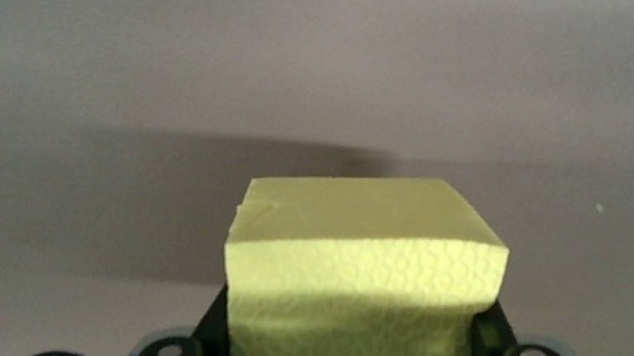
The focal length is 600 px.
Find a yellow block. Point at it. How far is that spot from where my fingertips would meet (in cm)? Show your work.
Where the fingertips would meet: pixel (361, 318), depth ~ 16.4 cm
Yellow block: pixel (361, 277), depth ~ 12.6 cm
Forward = object depth - fingertip depth = 12.6 - 16.4 = -3.8 cm
Right of the fingertips ~ 0.2 cm
Down from the fingertips ~ -2.3 cm
Distance = sqrt(forward**2 + right**2 + down**2) = sqrt((-3.8)**2 + 0.2**2 + (-2.3)**2) = 4.4 cm
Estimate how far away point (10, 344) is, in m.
0.24
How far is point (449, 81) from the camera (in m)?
0.22
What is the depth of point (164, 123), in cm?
21.5
